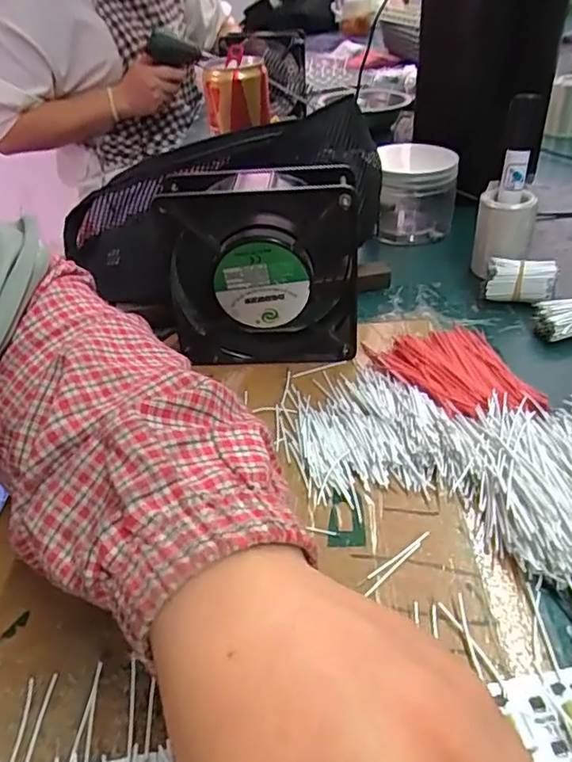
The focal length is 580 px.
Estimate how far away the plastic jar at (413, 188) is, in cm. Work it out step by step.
Edges: (418, 143), (418, 245)
Real span ≈ 9.5 cm
Span in the image = 245 - 143 = 102 px
Depth = focal length · real span / span in the image = 580 · 9.5 / 102 = 54.0 cm
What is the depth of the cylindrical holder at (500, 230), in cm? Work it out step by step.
Edges: (498, 182), (483, 279)
Real span ≈ 7.9 cm
Span in the image = √((498 - 483)² + (279 - 182)²) = 98 px
Depth = focal length · real span / span in the image = 580 · 7.9 / 98 = 46.8 cm
